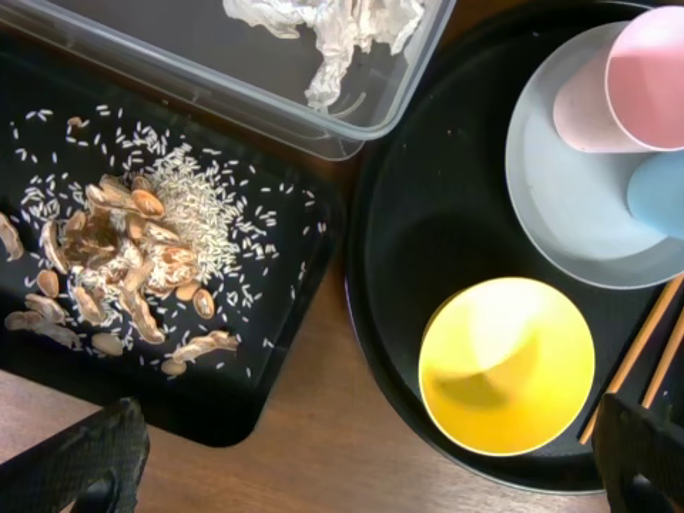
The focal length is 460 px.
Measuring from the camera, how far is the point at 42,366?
1.038 ft

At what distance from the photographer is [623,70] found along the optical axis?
0.790 ft

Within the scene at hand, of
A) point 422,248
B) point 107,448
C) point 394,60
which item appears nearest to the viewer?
point 107,448

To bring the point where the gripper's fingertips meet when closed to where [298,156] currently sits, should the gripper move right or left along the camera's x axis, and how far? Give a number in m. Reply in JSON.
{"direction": "left", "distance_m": 0.035}

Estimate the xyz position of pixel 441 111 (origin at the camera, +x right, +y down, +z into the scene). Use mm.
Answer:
(71, -103, 325)

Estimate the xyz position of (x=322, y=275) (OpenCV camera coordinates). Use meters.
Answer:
(-0.013, 0.013, 0.325)

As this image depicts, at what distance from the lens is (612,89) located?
9.51 inches

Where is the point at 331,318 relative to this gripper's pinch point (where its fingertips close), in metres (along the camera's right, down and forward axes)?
(-0.013, 0.011, 0.242)

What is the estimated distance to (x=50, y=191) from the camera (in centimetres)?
31.8

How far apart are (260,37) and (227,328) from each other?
198 millimetres

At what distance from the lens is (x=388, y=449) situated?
0.347m

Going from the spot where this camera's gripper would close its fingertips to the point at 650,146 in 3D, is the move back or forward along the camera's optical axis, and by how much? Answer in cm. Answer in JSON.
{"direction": "forward", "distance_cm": 14.5}

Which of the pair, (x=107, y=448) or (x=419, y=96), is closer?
(x=107, y=448)

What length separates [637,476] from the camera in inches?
3.05

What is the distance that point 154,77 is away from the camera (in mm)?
307

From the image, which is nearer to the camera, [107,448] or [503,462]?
[107,448]

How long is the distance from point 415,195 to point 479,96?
85 mm

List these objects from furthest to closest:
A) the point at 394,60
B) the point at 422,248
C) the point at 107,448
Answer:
1. the point at 422,248
2. the point at 394,60
3. the point at 107,448

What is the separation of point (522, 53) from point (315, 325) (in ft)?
0.807

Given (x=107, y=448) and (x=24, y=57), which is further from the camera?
(x=24, y=57)

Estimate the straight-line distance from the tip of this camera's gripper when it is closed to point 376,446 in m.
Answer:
0.276

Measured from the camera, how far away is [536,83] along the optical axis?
0.316m

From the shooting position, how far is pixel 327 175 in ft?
1.065

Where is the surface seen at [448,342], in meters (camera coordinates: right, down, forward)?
(0.078, 0.063, 0.333)

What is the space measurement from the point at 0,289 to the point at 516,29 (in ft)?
1.297

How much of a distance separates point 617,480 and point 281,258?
265 mm

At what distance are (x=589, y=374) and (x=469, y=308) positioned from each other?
89 millimetres
